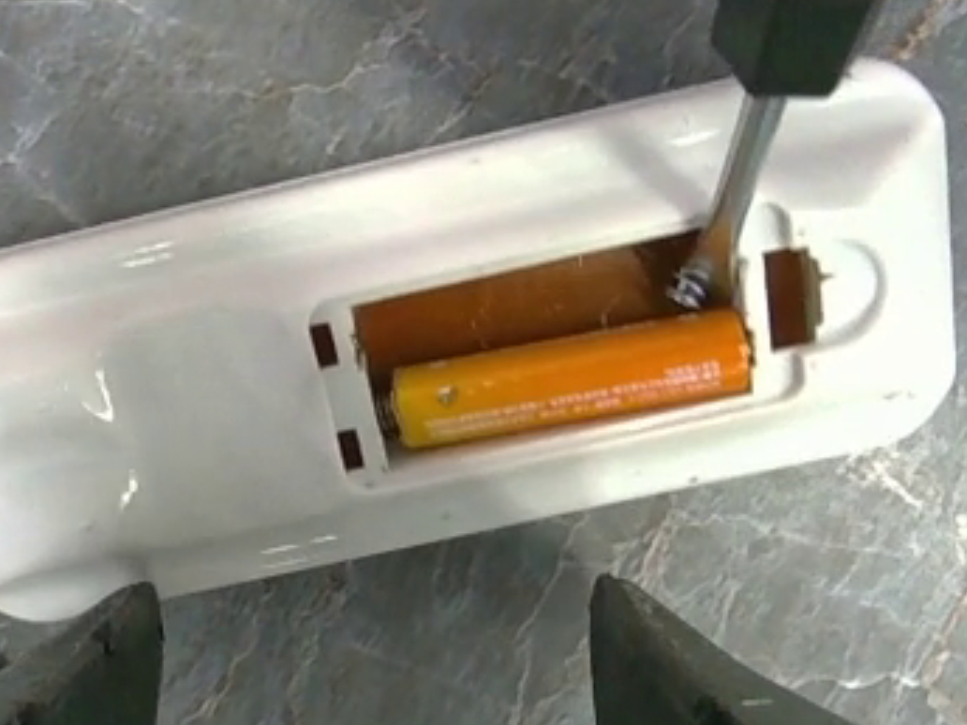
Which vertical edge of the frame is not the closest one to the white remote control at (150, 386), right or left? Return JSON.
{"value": "right"}
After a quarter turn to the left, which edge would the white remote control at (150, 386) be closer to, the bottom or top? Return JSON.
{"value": "bottom"}
